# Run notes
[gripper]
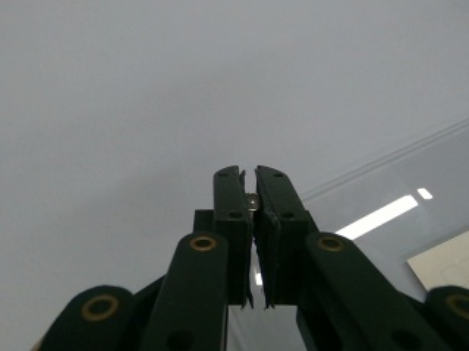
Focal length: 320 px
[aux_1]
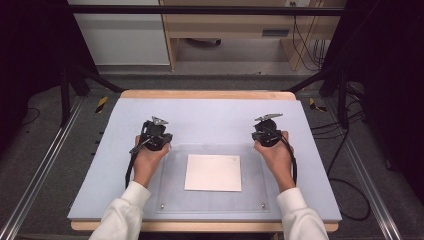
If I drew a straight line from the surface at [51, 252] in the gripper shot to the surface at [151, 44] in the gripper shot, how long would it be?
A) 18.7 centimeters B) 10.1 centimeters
A)
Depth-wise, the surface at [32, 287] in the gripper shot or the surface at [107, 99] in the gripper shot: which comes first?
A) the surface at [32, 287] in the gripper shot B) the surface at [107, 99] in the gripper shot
A)
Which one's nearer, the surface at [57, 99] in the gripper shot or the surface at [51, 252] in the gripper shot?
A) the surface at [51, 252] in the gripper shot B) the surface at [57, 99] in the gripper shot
A)
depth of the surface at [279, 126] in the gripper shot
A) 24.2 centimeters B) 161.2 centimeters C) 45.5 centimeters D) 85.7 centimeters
A)
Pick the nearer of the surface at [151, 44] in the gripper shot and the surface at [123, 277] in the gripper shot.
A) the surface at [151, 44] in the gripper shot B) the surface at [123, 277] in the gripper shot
B)
